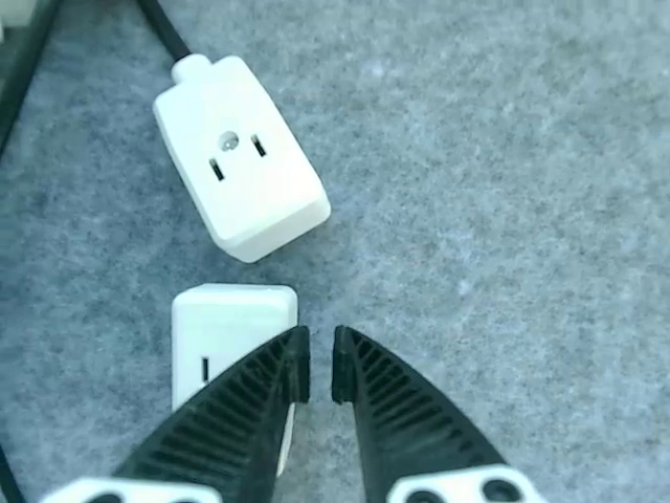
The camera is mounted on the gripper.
* **estimated width of the white two-prong plug located at [252, 182]:** 3 centimeters
* **the white two-prong plug located at [252, 182] observed depth:** 12 centimeters
* **the white two-prong plug located at [252, 182] actual length:** 6 centimeters
